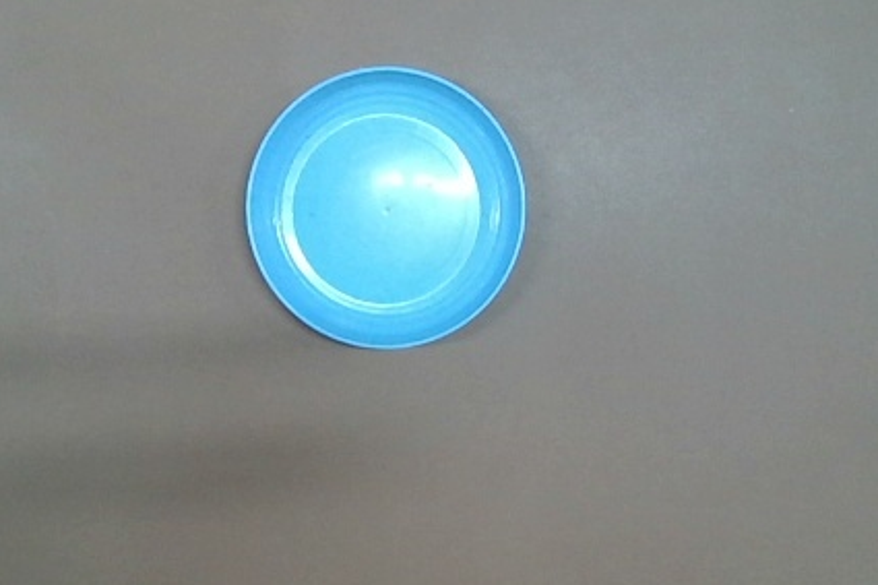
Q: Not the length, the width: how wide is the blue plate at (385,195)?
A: ~19.6 cm
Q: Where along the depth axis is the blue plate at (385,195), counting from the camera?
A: ~57.8 cm
